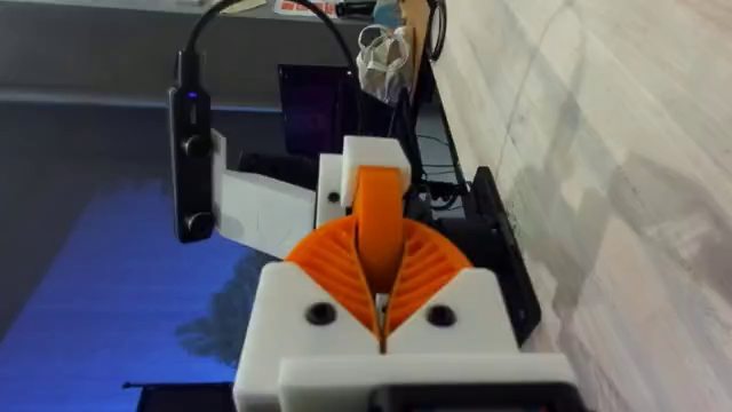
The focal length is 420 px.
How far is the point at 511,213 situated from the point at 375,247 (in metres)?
0.31

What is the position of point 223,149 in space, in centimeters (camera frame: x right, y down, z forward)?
(-11.3, -3.9, 32.1)

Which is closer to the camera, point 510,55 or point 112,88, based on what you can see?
point 510,55

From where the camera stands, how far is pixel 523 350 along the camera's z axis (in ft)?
1.29

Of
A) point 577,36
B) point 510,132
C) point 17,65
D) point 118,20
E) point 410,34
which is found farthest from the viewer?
point 17,65

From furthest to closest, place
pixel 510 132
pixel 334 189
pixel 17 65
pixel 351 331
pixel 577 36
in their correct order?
pixel 17 65 → pixel 510 132 → pixel 577 36 → pixel 334 189 → pixel 351 331

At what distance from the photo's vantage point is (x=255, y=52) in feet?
8.94

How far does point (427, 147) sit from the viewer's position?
2700mm

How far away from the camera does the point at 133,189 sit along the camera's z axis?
8.647ft

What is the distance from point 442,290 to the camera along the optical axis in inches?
5.10

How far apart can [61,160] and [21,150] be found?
0.29 metres

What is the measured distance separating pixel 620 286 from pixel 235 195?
275 millimetres

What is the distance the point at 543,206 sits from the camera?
0.36 metres

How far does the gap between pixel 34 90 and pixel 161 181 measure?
1245mm

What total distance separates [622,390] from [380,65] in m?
1.23

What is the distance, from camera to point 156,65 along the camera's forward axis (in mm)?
2797

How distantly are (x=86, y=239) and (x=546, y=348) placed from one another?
8.962 feet

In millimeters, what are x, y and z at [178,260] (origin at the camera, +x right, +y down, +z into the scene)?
(-1096, 346, 2385)

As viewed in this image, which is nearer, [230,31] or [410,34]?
[410,34]

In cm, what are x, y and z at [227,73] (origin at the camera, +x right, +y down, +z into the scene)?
(-98.1, -85.7, 284.3)

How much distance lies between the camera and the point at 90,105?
3.01 meters

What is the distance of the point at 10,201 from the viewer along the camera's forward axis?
2.53 m

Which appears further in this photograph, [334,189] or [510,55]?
[510,55]
